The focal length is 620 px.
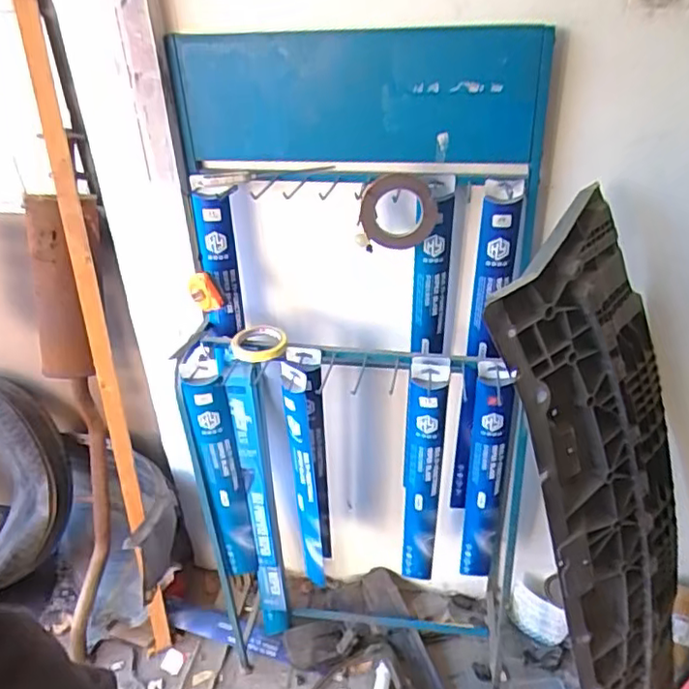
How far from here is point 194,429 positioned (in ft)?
3.696

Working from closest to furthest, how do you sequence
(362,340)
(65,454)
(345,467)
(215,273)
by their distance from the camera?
(215,273), (362,340), (345,467), (65,454)

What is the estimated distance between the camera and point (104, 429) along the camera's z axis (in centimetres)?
152.7

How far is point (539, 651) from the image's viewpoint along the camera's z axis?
147.1 cm

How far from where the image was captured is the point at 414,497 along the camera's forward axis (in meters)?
1.179

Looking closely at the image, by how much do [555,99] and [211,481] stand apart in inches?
34.66

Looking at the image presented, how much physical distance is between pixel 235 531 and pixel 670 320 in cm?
93.5

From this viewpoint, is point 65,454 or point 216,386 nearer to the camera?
point 216,386

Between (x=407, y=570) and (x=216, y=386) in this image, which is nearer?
(x=216, y=386)

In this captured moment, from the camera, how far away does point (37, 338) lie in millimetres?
1471

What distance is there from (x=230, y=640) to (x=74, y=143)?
119.2 centimetres

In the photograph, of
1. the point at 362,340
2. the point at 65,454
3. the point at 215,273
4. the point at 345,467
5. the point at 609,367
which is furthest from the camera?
the point at 65,454

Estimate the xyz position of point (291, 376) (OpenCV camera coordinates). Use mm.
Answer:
(-88, 54, 1032)

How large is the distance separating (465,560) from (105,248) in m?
0.998

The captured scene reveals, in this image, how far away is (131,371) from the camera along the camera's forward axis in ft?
4.994

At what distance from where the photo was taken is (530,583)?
149.1cm

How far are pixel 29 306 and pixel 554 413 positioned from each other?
1164 mm

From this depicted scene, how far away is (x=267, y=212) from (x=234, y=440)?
41.8 cm

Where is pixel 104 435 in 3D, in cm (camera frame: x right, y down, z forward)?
(-60.1, 23.0, 155.8)

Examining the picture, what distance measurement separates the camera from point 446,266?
1083mm

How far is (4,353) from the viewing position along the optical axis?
157.3cm

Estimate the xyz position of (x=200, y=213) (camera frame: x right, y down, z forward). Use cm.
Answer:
(-24.4, -22.2, 105.3)

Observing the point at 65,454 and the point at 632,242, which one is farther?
the point at 65,454
